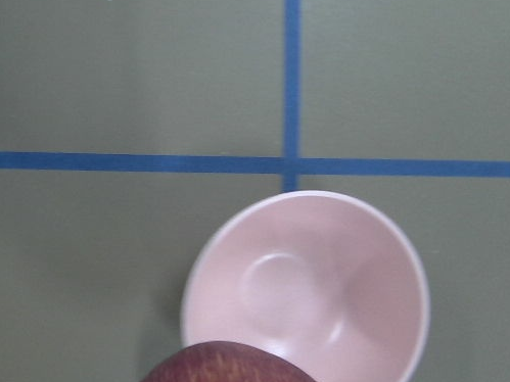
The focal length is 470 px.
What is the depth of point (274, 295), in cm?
27.2
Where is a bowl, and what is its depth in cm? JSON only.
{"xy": [311, 279], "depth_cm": 27.2}
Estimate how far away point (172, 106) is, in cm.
27.8
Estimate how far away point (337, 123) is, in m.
0.28
